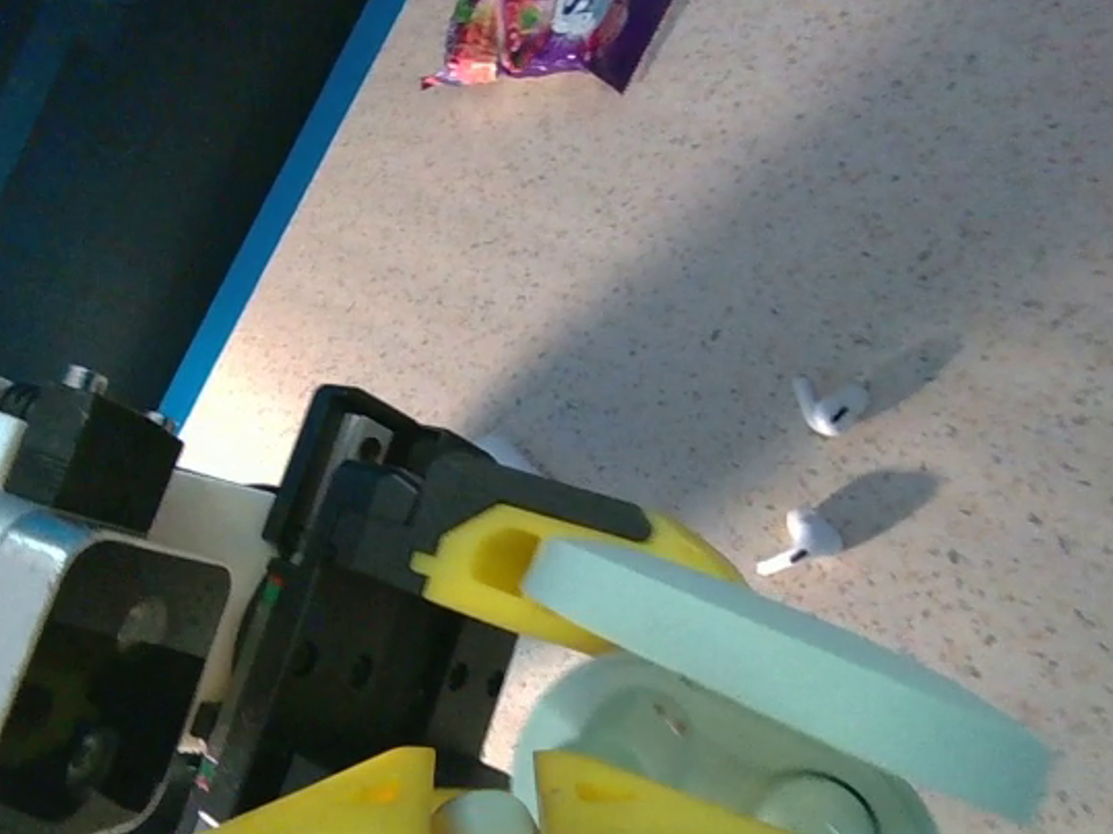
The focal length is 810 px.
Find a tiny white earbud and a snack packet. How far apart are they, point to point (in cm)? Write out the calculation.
Tiny white earbud: pixel (833, 411), depth: about 30.0 cm
Snack packet: pixel (506, 29), depth: about 46.1 cm
Gap across the image: about 26.2 cm
Depth gap = 46.1 - 30.0 = 16.1 cm
Straight-line distance = sqrt(gap across the image^2 + depth gap^2) = sqrt(26.2^2 + 16.1^2) = 30.8 cm
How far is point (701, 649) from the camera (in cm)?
8.3
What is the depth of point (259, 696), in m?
0.144
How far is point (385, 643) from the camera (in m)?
0.162
